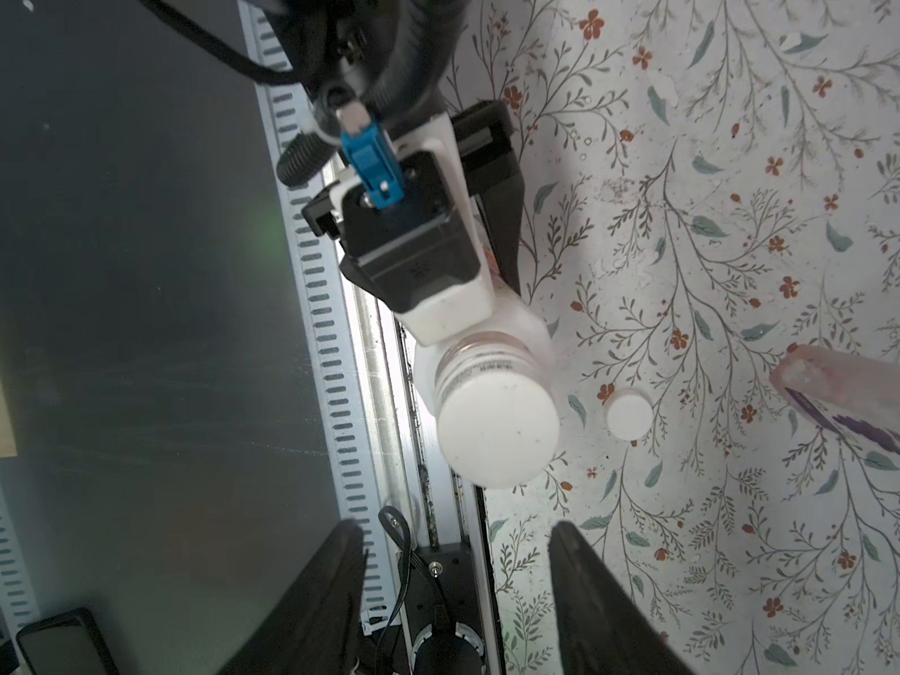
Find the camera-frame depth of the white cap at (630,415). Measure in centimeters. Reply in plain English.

The camera is separated from the white cap at (630,415) by 32.4 centimeters.

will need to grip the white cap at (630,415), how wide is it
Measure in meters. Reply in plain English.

The white cap at (630,415) measures 0.041 meters across.

